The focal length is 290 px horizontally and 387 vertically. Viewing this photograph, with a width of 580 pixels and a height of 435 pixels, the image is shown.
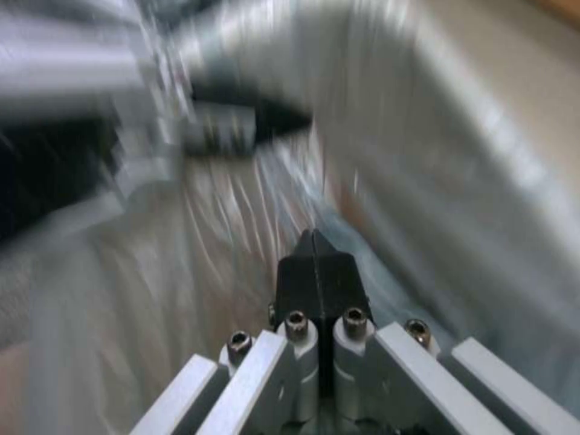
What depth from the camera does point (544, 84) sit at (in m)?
0.21

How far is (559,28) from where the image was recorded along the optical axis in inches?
7.83

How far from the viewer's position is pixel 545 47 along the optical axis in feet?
0.68
